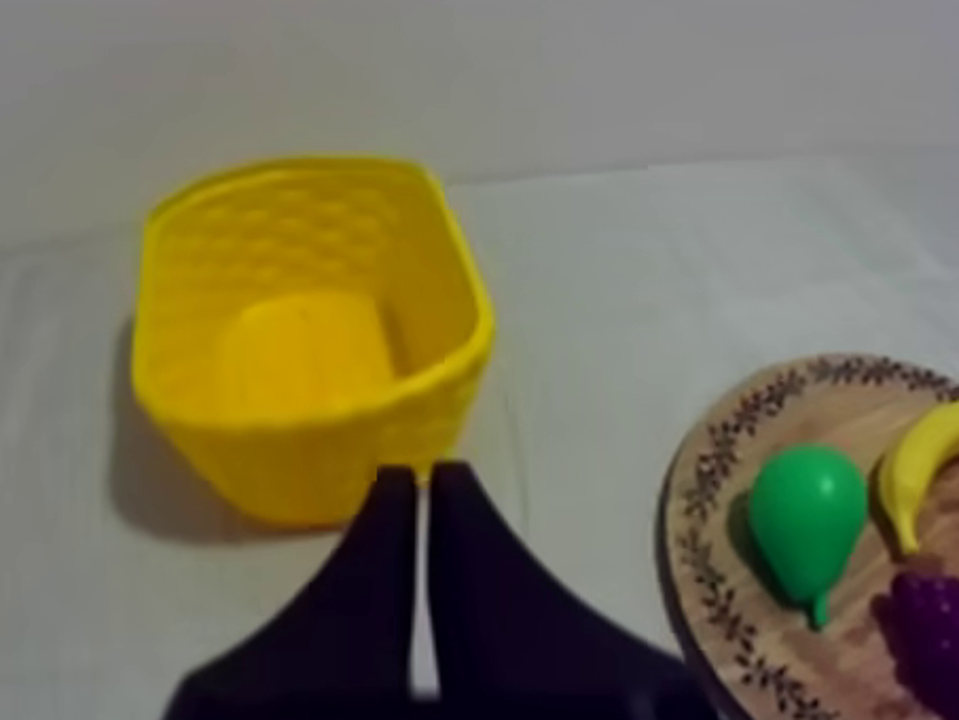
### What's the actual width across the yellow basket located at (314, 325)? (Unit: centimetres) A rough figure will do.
around 19 centimetres

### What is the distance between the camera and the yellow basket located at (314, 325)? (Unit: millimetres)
around 590 millimetres

